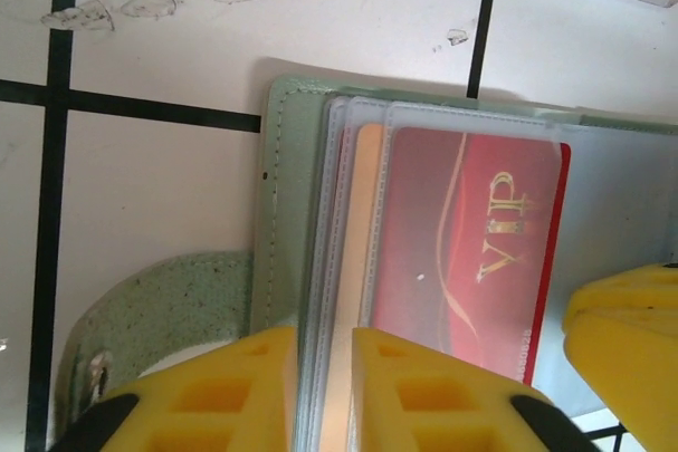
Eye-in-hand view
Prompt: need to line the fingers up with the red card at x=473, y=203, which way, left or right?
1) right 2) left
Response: 1) right

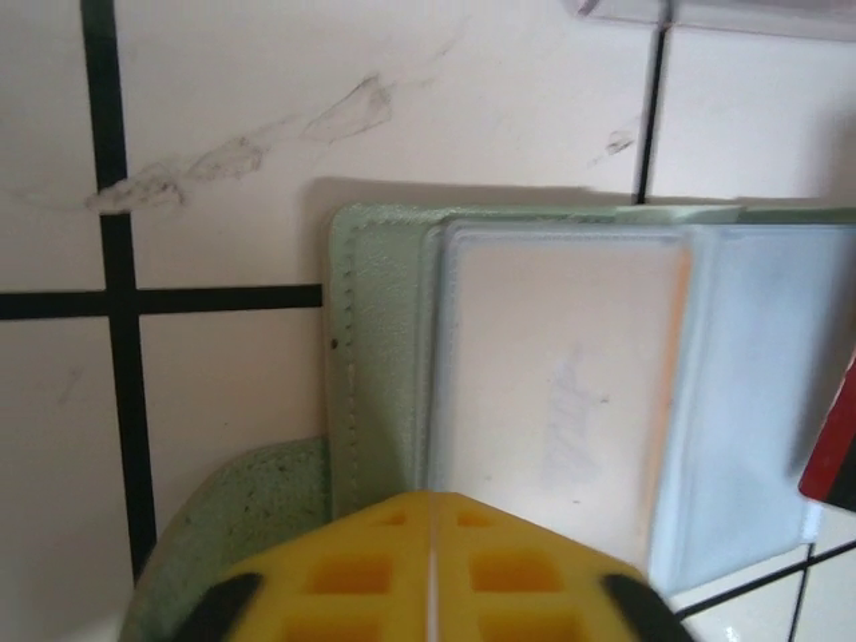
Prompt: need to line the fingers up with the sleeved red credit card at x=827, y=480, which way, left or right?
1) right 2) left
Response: 1) right

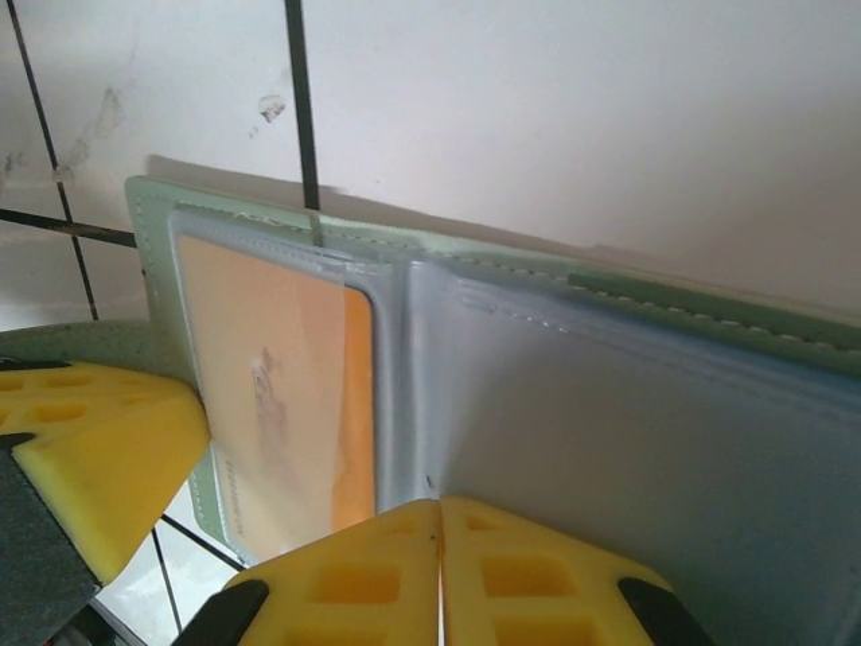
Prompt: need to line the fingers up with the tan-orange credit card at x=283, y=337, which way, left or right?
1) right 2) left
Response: 2) left

